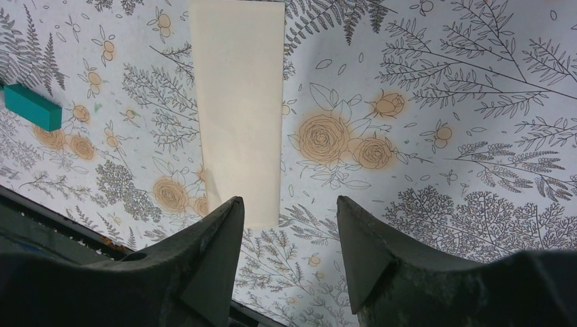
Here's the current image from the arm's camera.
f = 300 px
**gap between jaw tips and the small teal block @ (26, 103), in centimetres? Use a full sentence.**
The separation between the fingertips and the small teal block @ (26, 103) measures 29.6 centimetres.

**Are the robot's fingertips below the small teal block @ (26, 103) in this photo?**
Yes.

